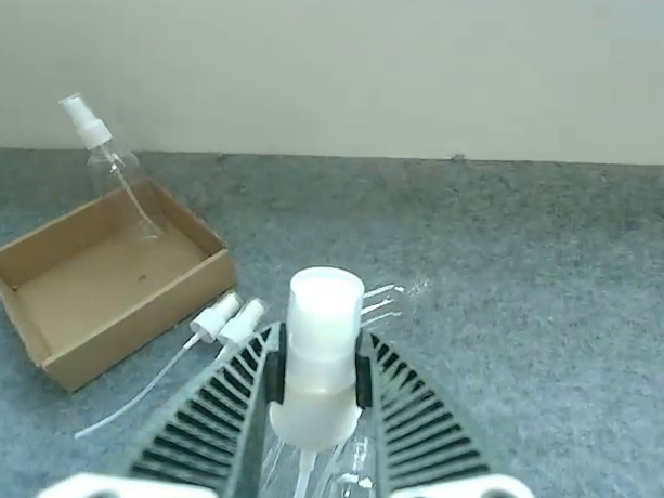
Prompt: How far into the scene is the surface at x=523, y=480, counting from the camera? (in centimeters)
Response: 28.6 cm

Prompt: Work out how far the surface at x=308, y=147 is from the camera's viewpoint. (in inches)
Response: 20.8 in

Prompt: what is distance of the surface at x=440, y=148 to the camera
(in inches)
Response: 19.6 in

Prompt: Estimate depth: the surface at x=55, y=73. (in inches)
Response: 20.6 in

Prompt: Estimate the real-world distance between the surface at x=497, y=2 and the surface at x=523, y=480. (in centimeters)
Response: 35.1 cm

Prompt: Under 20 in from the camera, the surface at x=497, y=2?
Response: yep

